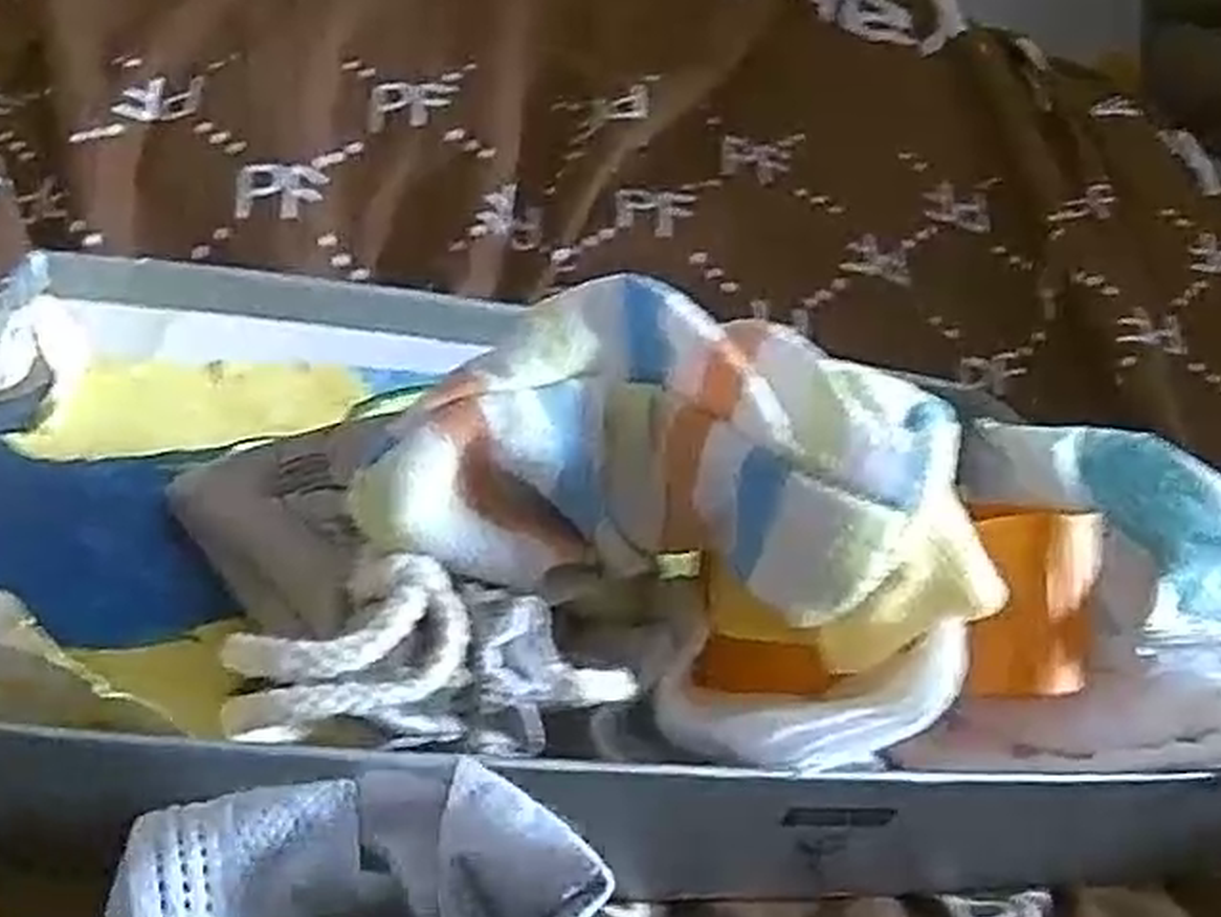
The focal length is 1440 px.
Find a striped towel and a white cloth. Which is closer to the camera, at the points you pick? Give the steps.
Striped towel: at (632, 429), depth ≈ 27.3 cm
White cloth: at (249, 887), depth ≈ 14.9 cm
Depths: 14.9 < 27.3
Closer: white cloth
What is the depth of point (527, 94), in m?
0.561
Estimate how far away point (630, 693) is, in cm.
27.4
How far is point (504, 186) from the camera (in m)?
0.524
